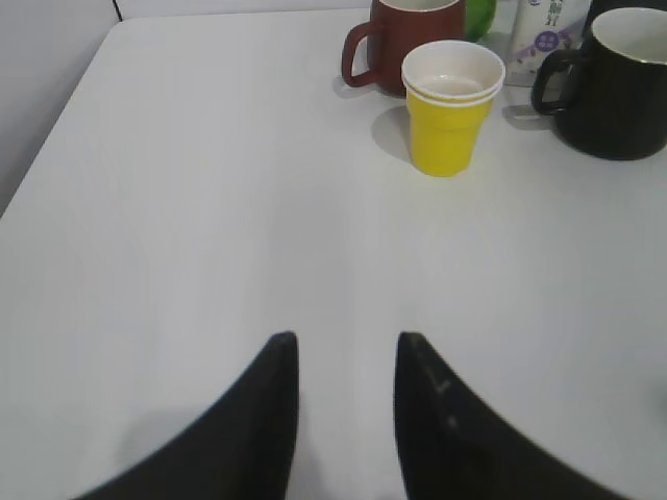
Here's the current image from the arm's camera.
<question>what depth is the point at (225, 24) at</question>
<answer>Looks like 59.3 centimeters.</answer>
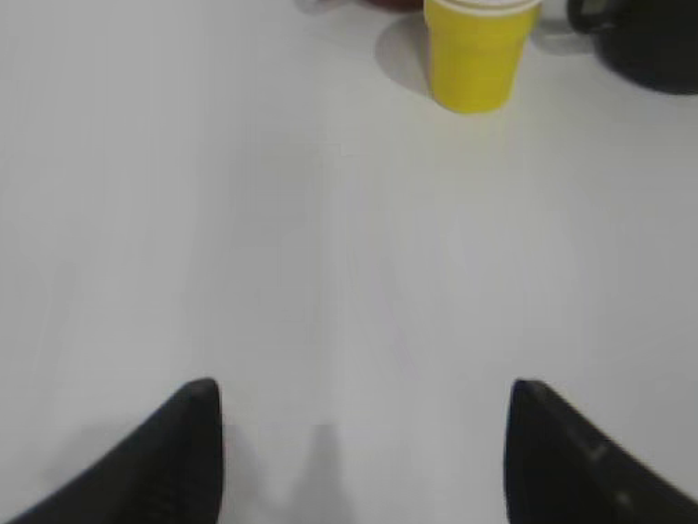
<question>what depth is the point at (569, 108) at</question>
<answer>Looks like 39.7 centimeters.</answer>
